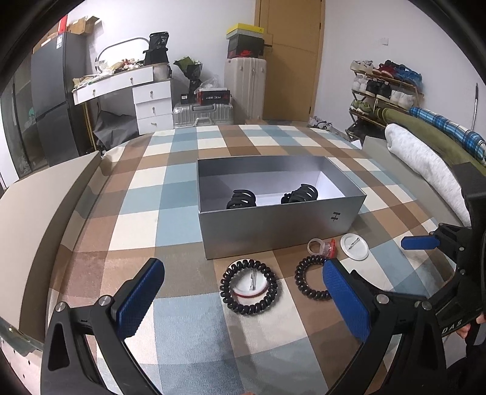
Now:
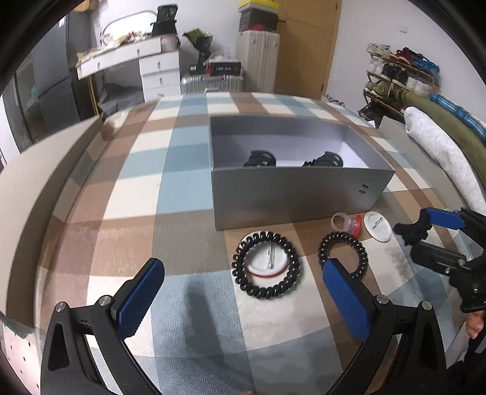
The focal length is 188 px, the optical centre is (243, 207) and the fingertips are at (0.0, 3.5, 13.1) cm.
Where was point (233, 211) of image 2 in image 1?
[220, 244]
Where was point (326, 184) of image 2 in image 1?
[300, 216]
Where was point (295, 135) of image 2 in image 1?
[274, 171]
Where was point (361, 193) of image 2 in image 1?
[334, 220]
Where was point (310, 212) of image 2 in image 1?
[288, 240]
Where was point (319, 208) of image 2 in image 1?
[296, 236]
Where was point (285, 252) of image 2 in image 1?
[264, 276]
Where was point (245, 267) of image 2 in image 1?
[231, 289]
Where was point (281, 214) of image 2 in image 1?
[262, 243]
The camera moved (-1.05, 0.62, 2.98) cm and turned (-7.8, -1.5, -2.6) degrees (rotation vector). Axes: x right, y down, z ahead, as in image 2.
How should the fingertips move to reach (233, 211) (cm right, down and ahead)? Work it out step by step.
Same point in image 1: (220, 244)
Lens distortion: small
Without the rotation = (220, 244) rotated by (7.8, 1.5, 2.6) degrees = (224, 217)
Disparity in x = 224 - 233 = -9 px, too small to triangulate
Depth by eye ≈ 14.4 cm
Right of the camera = (x - centre x) · depth / focal length = (233 - 243) · 14.4 / 188 = -0.8 cm
Down from the camera = (y - centre y) · depth / focal length = (211 - 207) · 14.4 / 188 = 0.3 cm
From the fingertips = (right, down, depth) - fingertips = (-0.8, 0.3, 14.4) - (0.0, 3.5, 13.1) = (-0.8, -3.2, 1.3) cm
Between the fingers? no
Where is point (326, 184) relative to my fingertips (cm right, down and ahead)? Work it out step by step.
Same point in image 1: (300, 216)
Lens distortion: too large to triangulate
Depth by eye ≈ 13.9 cm
Right of the camera ≈ 6.7 cm
Down from the camera ≈ -1.8 cm
From the fingertips = (right, down, depth) - fingertips = (6.7, -1.8, 13.9) - (0.0, 3.5, 13.1) = (6.7, -5.3, 0.8) cm
Between the fingers? no
